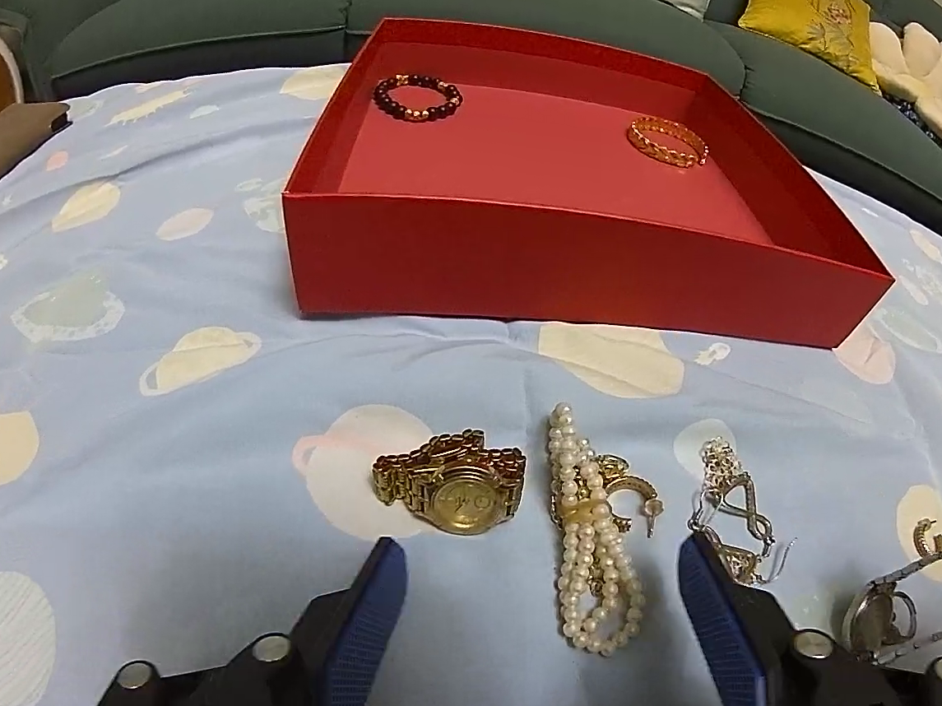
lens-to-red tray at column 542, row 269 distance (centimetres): 16.0
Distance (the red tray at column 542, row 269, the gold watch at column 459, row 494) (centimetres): 7.8
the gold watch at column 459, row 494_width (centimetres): 3.4
